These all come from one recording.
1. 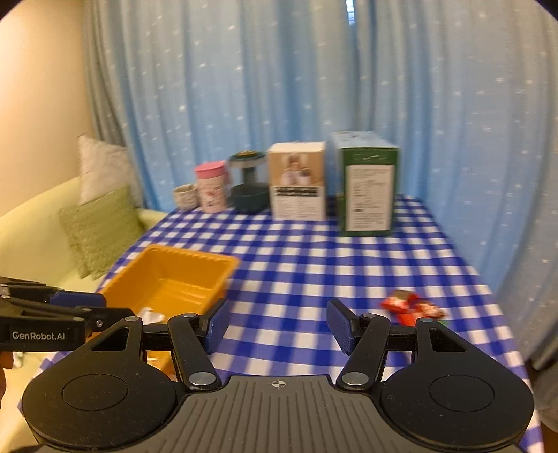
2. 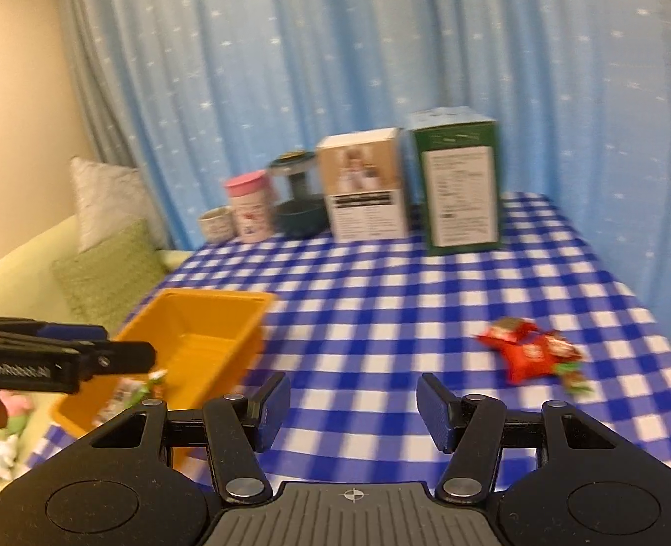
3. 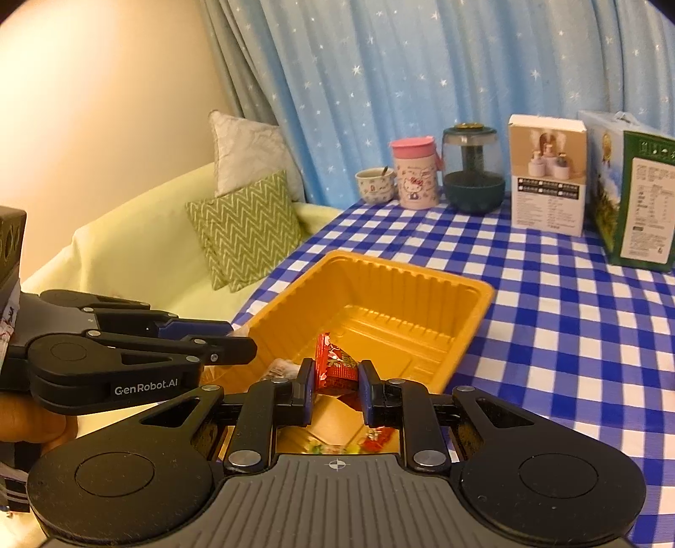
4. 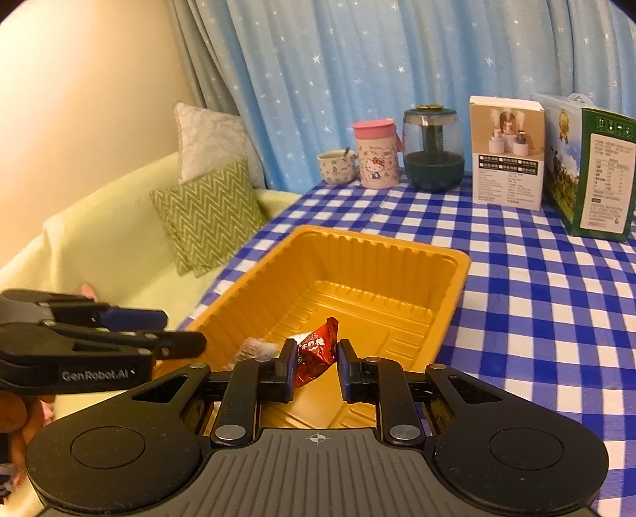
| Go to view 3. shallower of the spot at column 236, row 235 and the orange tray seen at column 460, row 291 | the orange tray seen at column 460, row 291 |
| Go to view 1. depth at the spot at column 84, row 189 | 41.0 inches |
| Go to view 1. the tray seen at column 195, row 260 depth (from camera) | 18.1 inches |
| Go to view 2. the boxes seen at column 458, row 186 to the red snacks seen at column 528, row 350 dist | 10.9 inches |
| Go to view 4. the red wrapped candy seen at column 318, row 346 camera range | 5.4 inches |
